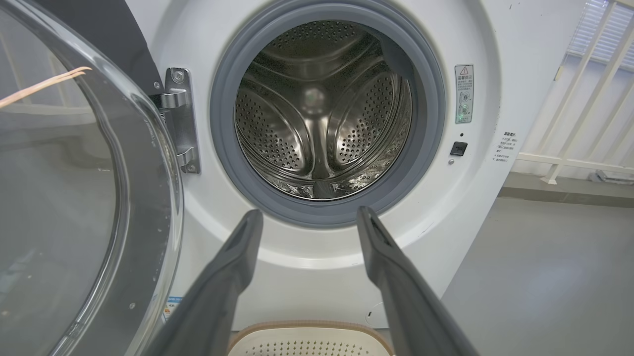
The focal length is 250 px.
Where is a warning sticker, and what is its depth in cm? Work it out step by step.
Pixel: (463, 69)
Edge pixels: (464, 65), (464, 122)
Size in the image = 122 - 65 = 57 px
Real size ≈ 7.8 cm
Distance from the camera = focal length × real size / size in the image = 250 × 7.8 / 57 = 34.2 cm
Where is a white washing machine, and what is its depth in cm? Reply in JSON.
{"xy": [366, 99], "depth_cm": 59.5}
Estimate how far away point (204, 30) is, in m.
0.265
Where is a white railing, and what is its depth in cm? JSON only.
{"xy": [560, 161], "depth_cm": 119.2}
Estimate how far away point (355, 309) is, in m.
0.495
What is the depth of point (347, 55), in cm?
53.3
